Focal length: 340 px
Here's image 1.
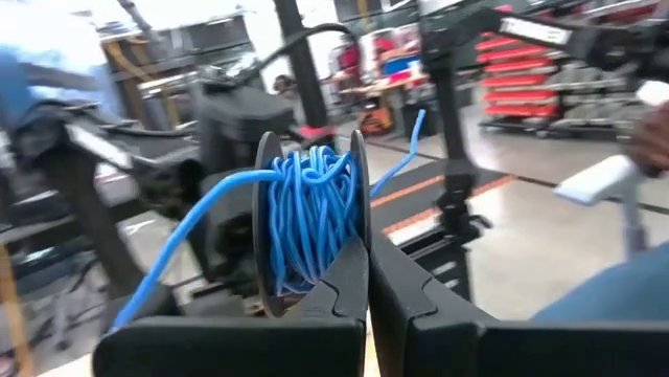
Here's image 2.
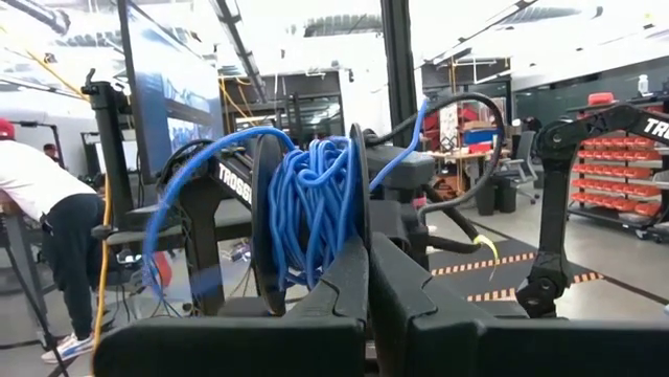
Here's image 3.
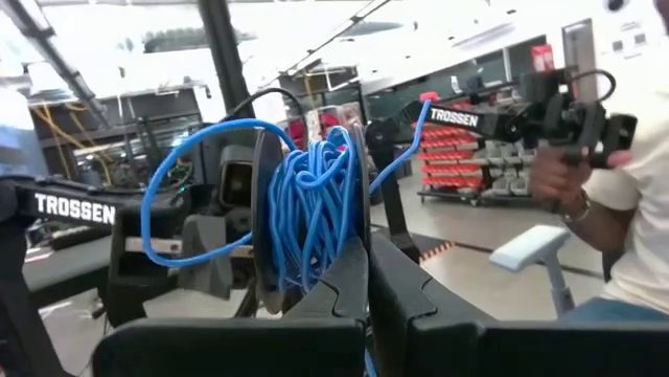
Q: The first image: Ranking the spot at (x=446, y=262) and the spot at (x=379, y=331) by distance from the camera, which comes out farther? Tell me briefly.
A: The spot at (x=446, y=262) is farther.
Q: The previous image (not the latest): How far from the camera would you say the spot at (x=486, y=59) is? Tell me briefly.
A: 5075 millimeters or so.
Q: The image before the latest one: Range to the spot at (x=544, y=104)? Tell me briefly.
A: The spot at (x=544, y=104) sits about 5025 millimeters away.
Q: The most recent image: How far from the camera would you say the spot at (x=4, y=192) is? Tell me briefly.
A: The depth is 351 millimeters.
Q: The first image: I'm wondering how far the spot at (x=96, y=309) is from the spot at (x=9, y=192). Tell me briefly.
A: Roughly 1819 millimeters in a straight line.
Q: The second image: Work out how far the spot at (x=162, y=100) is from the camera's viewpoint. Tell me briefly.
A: Roughly 894 millimeters from the viewpoint.
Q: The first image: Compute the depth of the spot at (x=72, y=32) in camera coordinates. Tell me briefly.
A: Roughly 1055 millimeters from the viewpoint.
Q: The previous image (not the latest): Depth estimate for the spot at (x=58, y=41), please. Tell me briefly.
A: Somewhere near 3589 millimeters.
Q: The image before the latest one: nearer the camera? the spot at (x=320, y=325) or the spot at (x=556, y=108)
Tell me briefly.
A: The spot at (x=320, y=325) is nearer.
